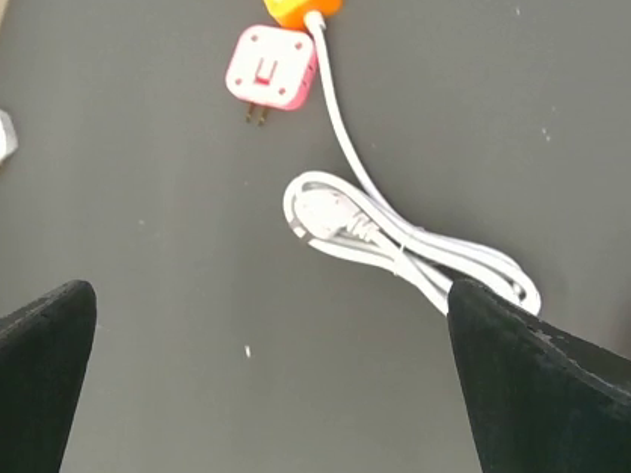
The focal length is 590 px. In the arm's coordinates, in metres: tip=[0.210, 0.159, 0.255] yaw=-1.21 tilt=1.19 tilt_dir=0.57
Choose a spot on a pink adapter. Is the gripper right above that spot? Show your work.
Pink adapter: pixel (273, 64)
Where the gripper would land: (457, 341)
Offset right in the image ≈ -0.114 m
Offset up in the image ≈ 0.201 m
Image right, in the arm's axes = (cos(yaw), sin(yaw)) = (cos(-1.21), sin(-1.21)) = (0.353, -0.936)
Image up, in the arm's axes = (-sin(yaw), cos(yaw)) = (0.936, 0.353)
Move = offset right * image right + offset up * image up = -0.114 * (0.353, -0.936) + 0.201 * (0.936, 0.353) = (0.148, 0.178) m
Target = tip + move = (0.210, 0.159) + (0.148, 0.178) = (0.358, 0.337) m
Length of the move = sqrt(0.148^2 + 0.178^2) = 0.231 m
Lined up (within 0.02 m)? 0.231 >= 0.02, so no
